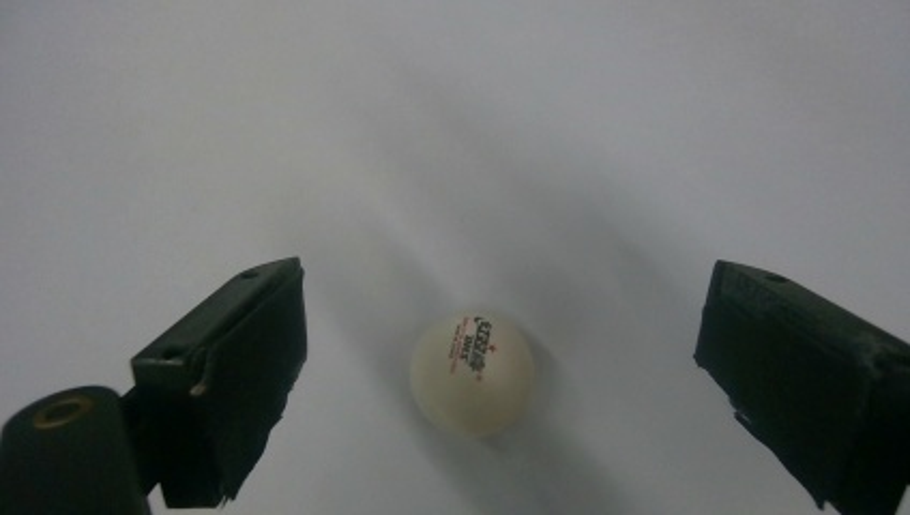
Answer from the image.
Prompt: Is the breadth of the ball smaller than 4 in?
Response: yes

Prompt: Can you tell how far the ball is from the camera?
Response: 5.3 in

